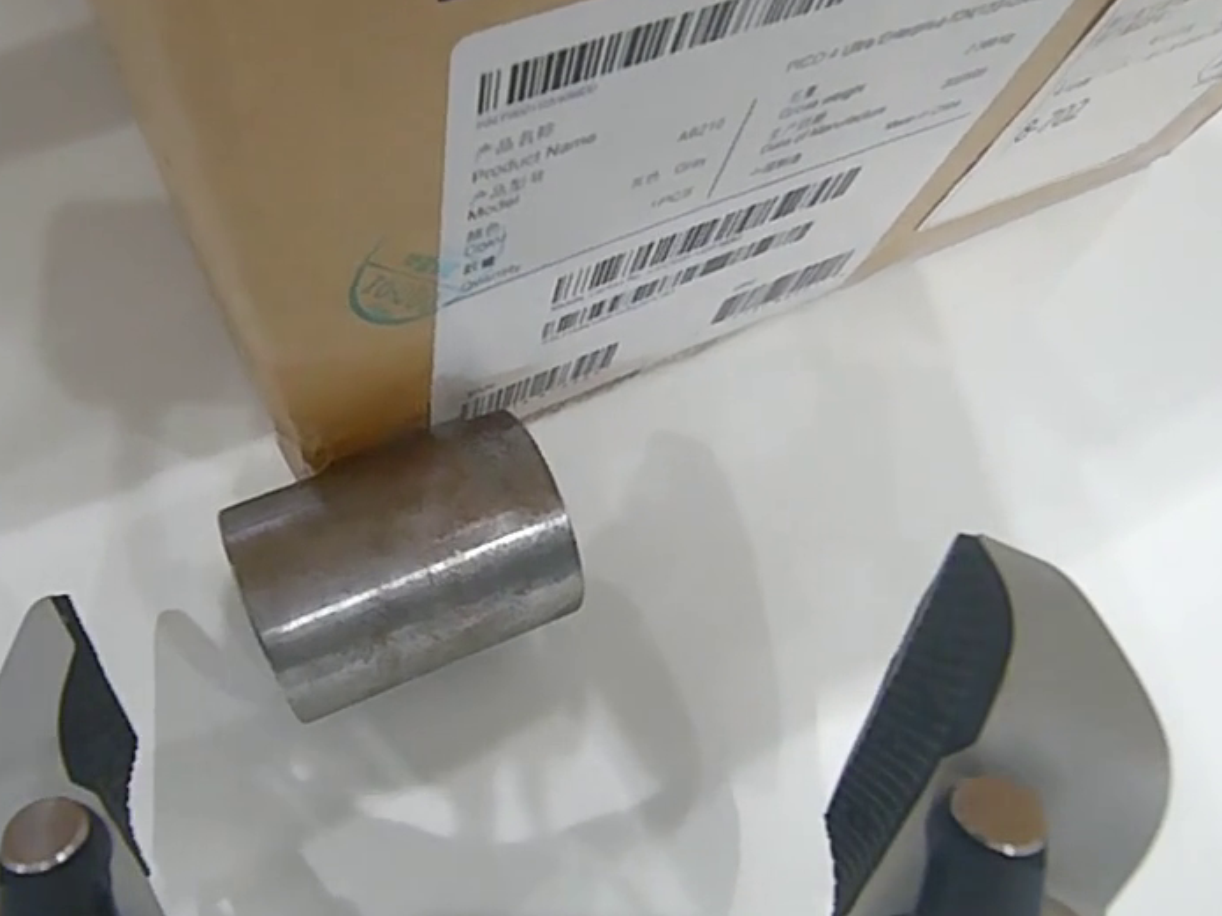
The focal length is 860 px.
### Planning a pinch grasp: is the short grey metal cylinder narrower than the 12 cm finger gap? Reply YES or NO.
YES

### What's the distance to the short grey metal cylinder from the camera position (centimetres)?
About 13.6 cm

